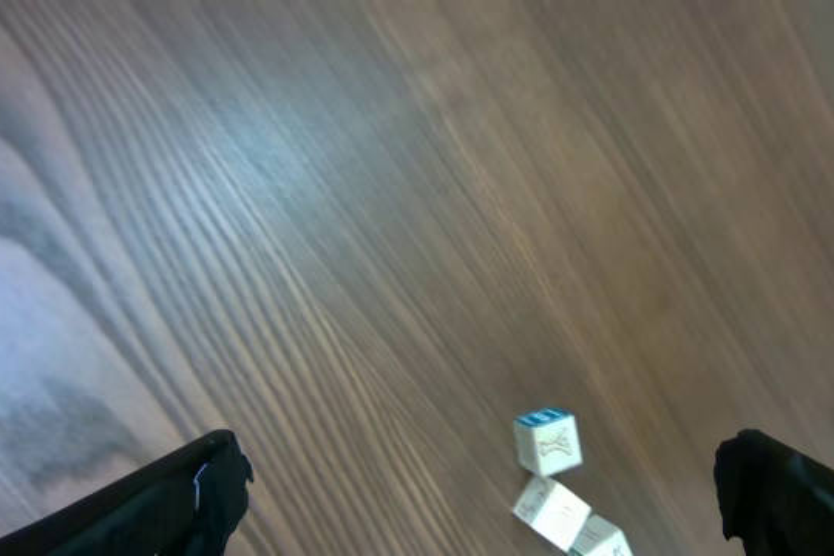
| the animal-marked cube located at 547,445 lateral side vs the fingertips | Right. |
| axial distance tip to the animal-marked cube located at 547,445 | 15.4 cm. |
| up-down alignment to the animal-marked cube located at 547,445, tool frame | Down 14.8 cm. |
